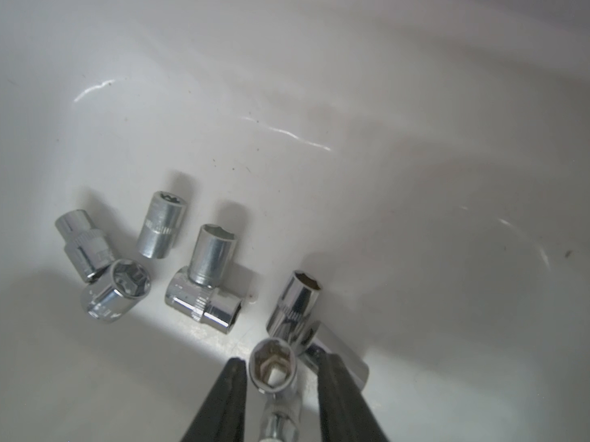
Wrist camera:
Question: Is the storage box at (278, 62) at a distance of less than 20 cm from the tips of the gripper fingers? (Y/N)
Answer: Y

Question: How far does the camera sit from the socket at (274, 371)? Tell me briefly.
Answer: The depth is 9.4 cm.

